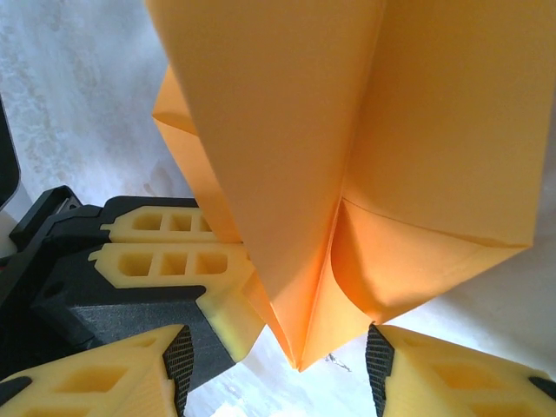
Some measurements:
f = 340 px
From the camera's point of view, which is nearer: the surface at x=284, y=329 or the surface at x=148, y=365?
surface at x=148, y=365

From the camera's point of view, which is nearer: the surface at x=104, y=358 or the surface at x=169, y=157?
surface at x=104, y=358

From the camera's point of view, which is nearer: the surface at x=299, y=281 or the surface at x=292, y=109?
surface at x=292, y=109

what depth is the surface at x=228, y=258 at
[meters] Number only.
0.113

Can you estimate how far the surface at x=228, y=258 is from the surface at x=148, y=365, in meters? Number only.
0.048

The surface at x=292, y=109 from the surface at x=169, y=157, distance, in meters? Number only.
0.124

